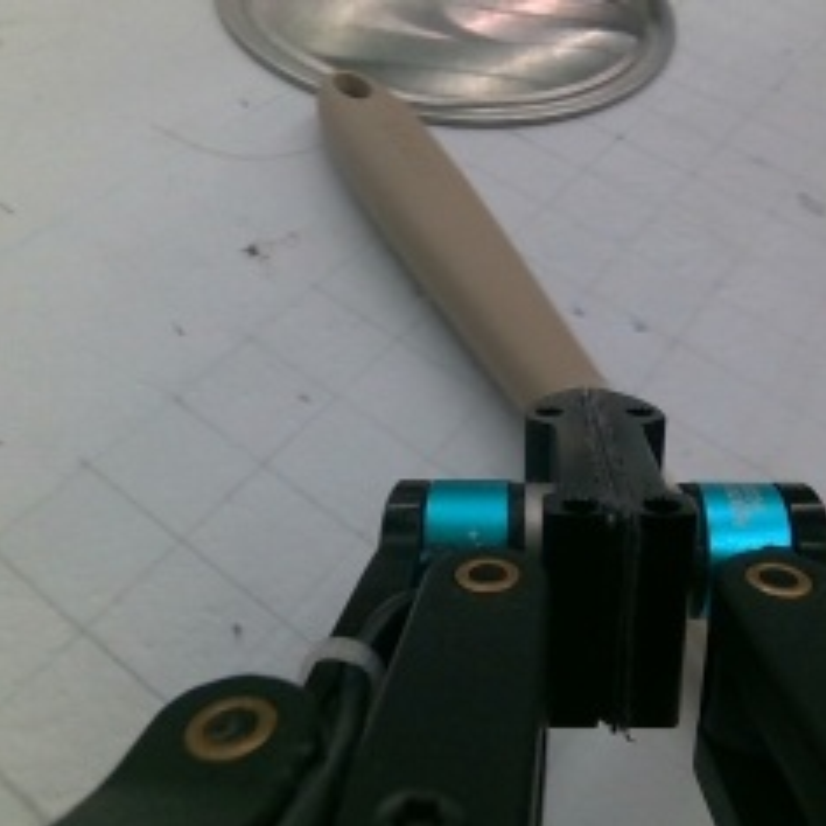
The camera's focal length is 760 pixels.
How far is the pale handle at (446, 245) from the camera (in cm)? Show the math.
Real span ≈ 2.2 cm
Edge pixels: (410, 272), (489, 215)
Span in pixels = √((489 - 410)² + (272 - 215)²) = 97 px
Depth = focal length × real span / span in pixels = 760 × 2.2 / 97 = 17.2 cm
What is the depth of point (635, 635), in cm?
7.4
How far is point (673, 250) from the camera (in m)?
0.19
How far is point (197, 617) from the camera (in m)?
0.12
